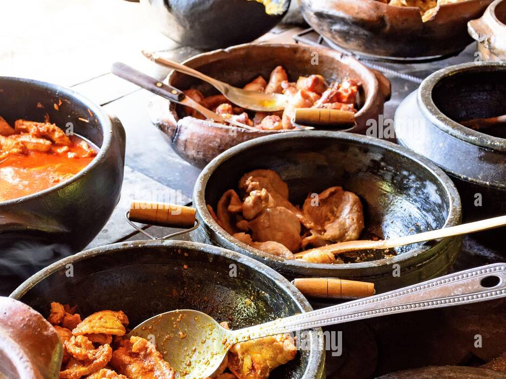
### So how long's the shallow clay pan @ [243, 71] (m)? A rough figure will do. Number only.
0.3

